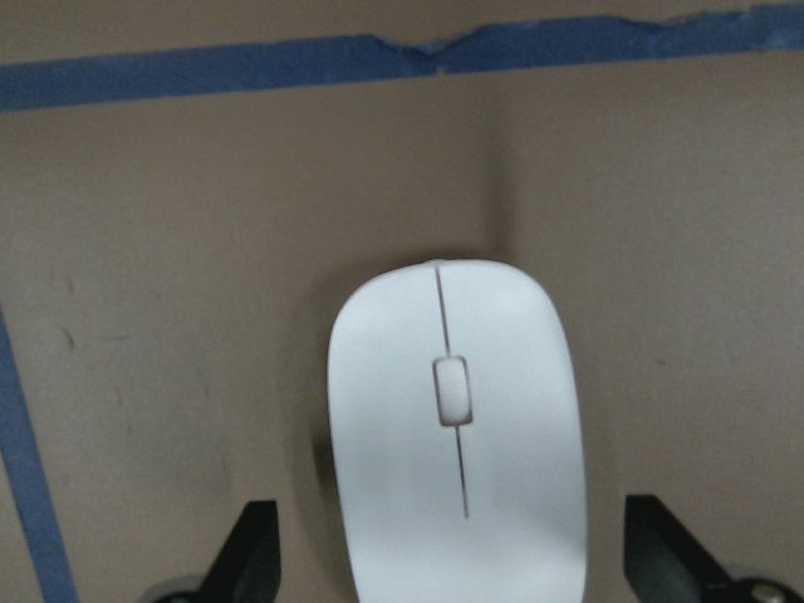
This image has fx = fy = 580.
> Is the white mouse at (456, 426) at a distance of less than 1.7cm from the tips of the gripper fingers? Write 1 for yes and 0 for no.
0
